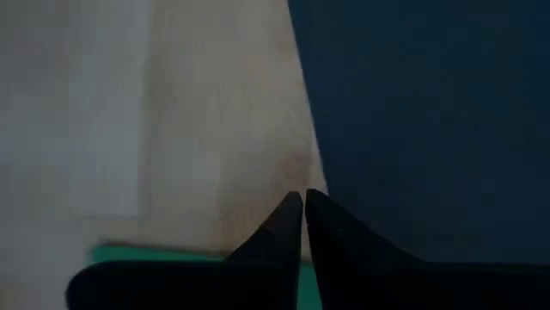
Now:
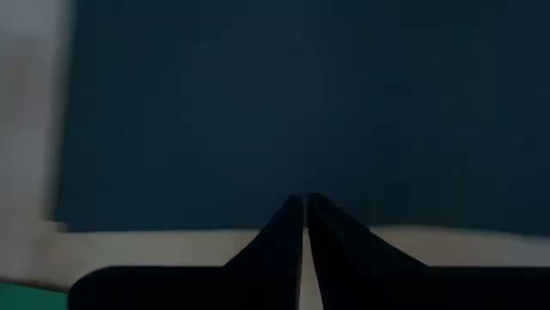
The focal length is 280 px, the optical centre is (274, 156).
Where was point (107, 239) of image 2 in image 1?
hidden
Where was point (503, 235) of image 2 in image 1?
out of view
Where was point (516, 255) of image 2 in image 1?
out of view
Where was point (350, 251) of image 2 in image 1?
on the gripper
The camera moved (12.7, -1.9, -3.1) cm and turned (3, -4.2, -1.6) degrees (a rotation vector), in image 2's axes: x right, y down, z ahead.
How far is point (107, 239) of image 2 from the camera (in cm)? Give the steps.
Same point in image 1: hidden, so can't triangulate
Depth ≈ 15.6 cm
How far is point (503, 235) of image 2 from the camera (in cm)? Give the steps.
Same point in image 1: out of view, so can't triangulate
Depth ≈ 12.2 cm
